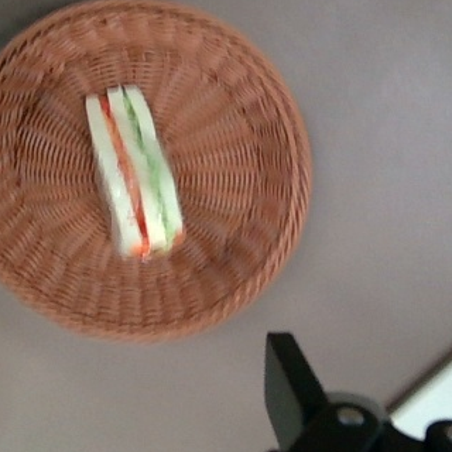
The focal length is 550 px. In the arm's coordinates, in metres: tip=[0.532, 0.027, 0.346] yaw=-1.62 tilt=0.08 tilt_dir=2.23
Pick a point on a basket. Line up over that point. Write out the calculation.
Basket: at (235, 170)
Spot straight below the gripper: (182, 140)
Gap right in the picture ~ 0.046 m
Gap up in the picture ~ -0.027 m
Picture right, in the arm's axes = (cos(yaw), sin(yaw)) = (cos(-1.62), sin(-1.62)) = (-0.049, -0.999)
Picture up, in the arm's axes = (-sin(yaw), cos(yaw)) = (0.999, -0.049)
Move = gap right * picture right + gap up * picture up = 0.046 * (-0.049, -0.999) + (-0.027) * (0.999, -0.049) = (-0.029, -0.045) m
Target = tip + move = (0.532, 0.027) + (-0.029, -0.045) = (0.503, -0.018) m
Length of the move = sqrt((-0.029)**2 + (-0.045)**2) = 0.054 m
Lined up before the move (within 0.02 m)? 0.054 >= 0.02, so no
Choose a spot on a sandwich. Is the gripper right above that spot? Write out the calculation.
Sandwich: at (132, 173)
Spot straight below the gripper: (182, 140)
Gap right in the picture ~ -0.035 m
Gap up in the picture ~ -0.012 m
Picture right, in the arm's axes = (cos(yaw), sin(yaw)) = (cos(-1.62), sin(-1.62)) = (-0.049, -0.999)
Picture up, in the arm's axes = (-sin(yaw), cos(yaw)) = (0.999, -0.049)
Move = gap right * picture right + gap up * picture up = -0.035 * (-0.049, -0.999) + (-0.012) * (0.999, -0.049) = (-0.010, 0.036) m
Target = tip + move = (0.532, 0.027) + (-0.010, 0.036) = (0.522, 0.063) m
Length of the move = sqrt((-0.010)**2 + 0.036**2) = 0.037 m
Lined up (within 0.02 m)? 0.037 >= 0.02, so no
